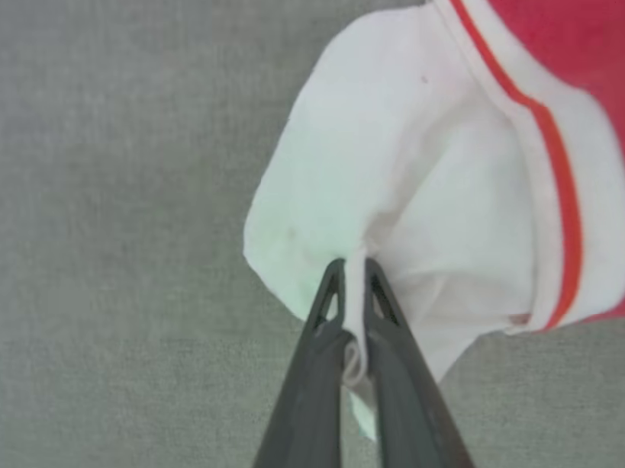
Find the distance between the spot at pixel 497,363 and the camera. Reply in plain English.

It's 0.159 m away.

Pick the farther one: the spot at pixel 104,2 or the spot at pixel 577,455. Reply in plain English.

Farther: the spot at pixel 104,2

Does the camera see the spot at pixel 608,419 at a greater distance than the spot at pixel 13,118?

No

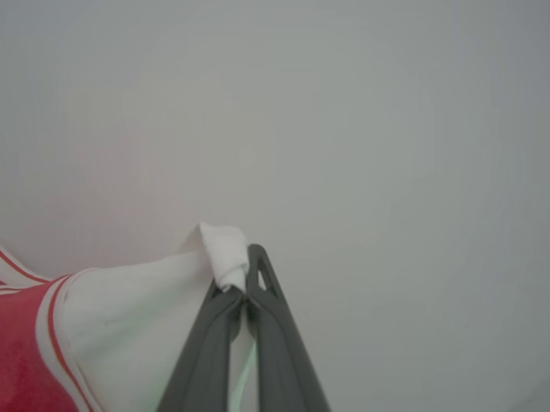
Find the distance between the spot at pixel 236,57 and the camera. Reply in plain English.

It's 0.262 m away.

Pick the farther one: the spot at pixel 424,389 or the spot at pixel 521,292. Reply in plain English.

Farther: the spot at pixel 424,389

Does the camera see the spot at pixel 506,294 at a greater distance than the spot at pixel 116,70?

Yes

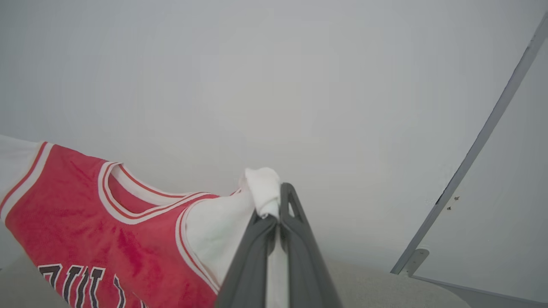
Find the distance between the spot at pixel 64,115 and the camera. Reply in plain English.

It's 0.650 m away.

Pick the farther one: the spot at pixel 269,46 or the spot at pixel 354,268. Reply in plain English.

Farther: the spot at pixel 354,268

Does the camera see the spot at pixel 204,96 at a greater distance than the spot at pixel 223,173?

No

